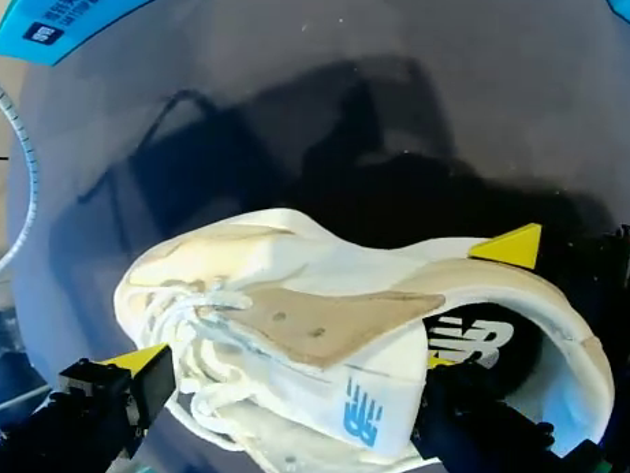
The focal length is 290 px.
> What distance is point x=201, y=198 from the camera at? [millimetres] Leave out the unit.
204
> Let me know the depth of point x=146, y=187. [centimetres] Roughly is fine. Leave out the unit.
22
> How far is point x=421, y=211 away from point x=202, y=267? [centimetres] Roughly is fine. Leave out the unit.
13
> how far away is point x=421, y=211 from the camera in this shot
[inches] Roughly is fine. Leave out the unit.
7
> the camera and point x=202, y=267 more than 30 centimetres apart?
no
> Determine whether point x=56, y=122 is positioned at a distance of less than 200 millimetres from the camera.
no
